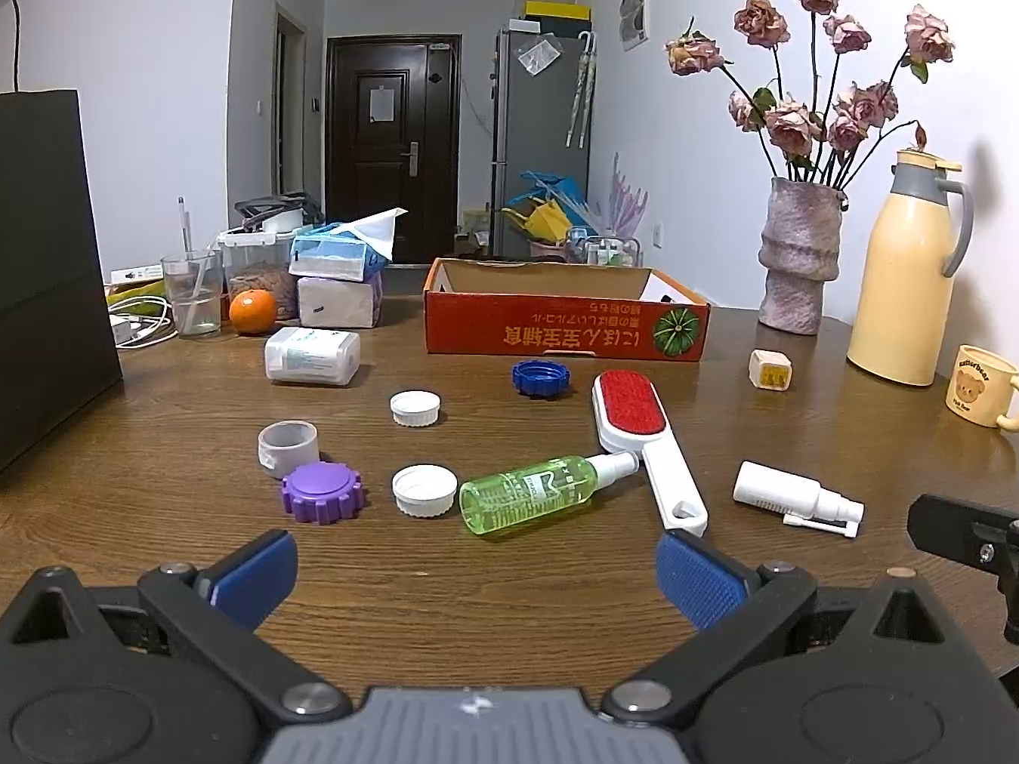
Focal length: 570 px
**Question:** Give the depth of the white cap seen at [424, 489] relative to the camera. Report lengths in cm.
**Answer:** 35.4 cm, roughly.

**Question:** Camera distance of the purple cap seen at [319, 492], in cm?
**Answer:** It's 33.9 cm away.

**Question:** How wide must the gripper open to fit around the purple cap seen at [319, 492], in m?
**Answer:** Just about 0.052 m.

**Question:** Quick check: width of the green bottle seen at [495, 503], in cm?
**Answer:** Maybe 3.1 cm.

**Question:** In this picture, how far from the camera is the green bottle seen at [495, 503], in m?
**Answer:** It's roughly 0.325 m from the lens.

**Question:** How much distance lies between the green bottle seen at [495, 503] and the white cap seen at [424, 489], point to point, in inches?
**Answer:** My estimate is 2.1 in.

